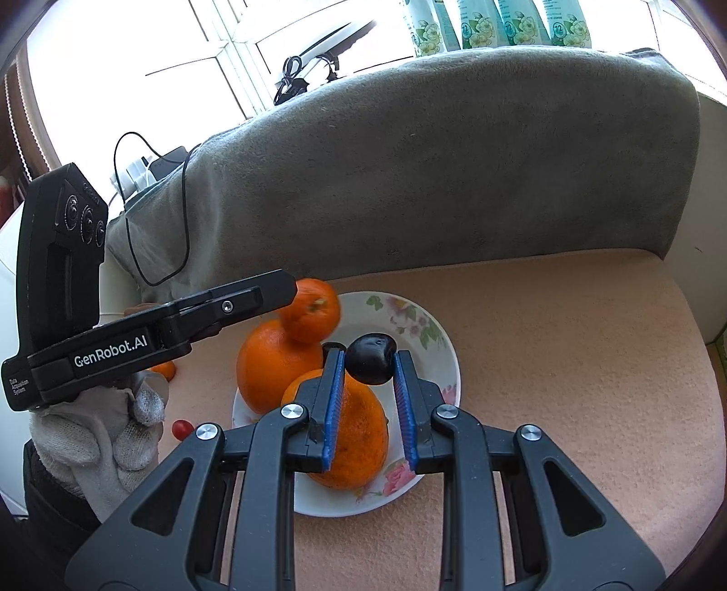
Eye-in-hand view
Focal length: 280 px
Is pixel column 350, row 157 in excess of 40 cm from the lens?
Nope.

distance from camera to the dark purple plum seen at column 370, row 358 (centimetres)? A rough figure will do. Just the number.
11

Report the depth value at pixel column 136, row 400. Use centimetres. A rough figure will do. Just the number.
10

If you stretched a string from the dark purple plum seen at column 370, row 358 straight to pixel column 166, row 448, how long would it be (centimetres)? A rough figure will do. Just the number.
29

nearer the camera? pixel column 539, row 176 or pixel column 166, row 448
pixel column 539, row 176

